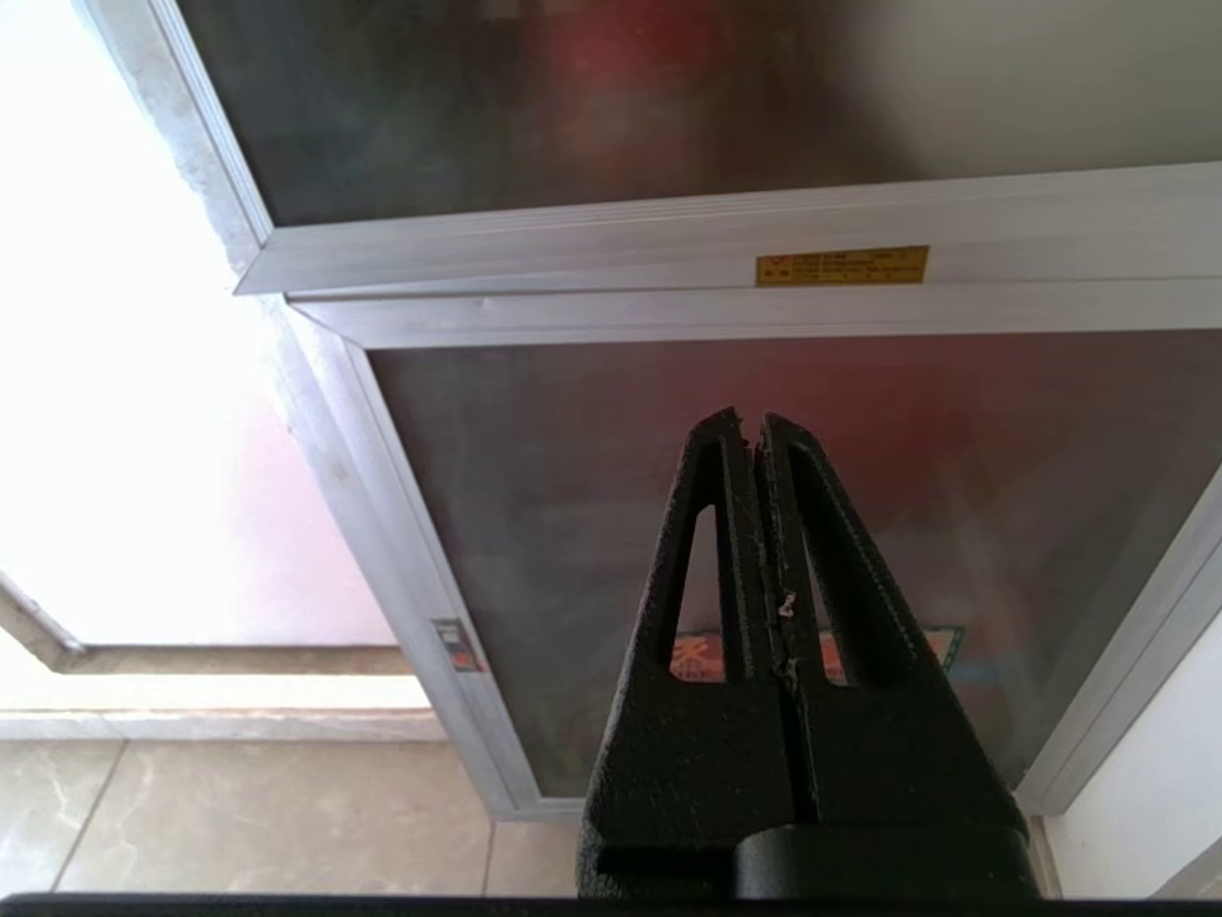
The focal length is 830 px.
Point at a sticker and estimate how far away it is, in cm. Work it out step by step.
Location: (866, 265)
Edge pixels: (756, 269), (925, 264)
Span in pixels = sqrt((925 - 756)^2 + (269 - 264)^2) = 169 px
Physical span: about 8.9 cm
Distance = focal length * physical span / span in pixels = 830 * 8.9 / 169 = 43.7 cm
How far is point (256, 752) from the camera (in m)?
1.254
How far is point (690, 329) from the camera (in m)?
0.472
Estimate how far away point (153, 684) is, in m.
1.178
